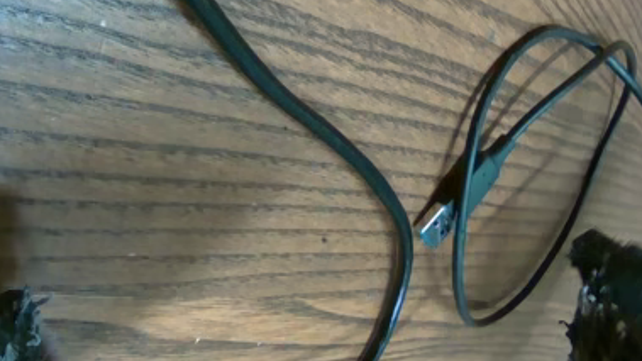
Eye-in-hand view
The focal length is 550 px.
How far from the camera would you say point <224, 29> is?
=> about 11.2cm
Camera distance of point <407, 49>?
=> about 15.7cm
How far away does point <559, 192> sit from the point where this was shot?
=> about 28.8cm
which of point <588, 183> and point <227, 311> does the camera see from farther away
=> point <588, 183>
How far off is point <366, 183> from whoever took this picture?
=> about 16.9cm
